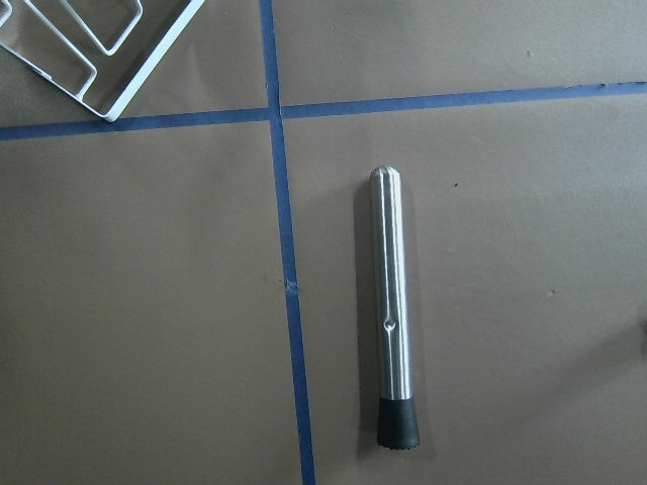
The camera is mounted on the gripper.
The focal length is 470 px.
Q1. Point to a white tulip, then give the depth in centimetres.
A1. Not in the image.

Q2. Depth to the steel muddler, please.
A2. 34.7 cm.

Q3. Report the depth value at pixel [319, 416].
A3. 36.1 cm.

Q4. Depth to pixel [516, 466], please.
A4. 37.1 cm.

